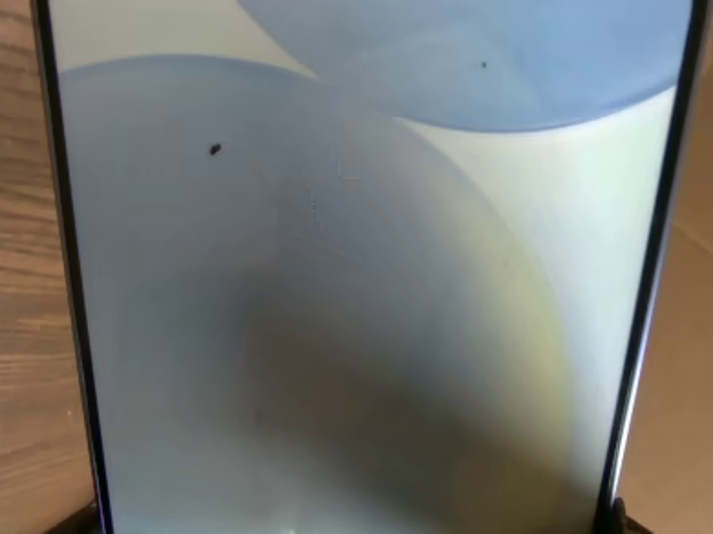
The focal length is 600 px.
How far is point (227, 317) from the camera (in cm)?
7.7
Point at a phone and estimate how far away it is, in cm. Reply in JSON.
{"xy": [364, 176], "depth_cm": 7.1}
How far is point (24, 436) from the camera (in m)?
0.326
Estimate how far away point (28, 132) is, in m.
0.208
